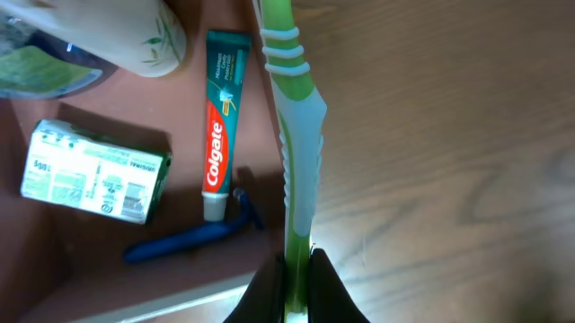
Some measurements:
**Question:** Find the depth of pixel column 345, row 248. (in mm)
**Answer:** 264 mm.

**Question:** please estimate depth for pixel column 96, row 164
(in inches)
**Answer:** 7.9 in.

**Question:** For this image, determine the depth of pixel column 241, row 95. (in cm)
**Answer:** 23.3 cm.

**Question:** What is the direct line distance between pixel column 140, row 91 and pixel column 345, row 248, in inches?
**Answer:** 8.5 in.

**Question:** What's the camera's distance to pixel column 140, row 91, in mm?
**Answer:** 224 mm.

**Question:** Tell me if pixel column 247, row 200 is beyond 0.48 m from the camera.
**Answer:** No.

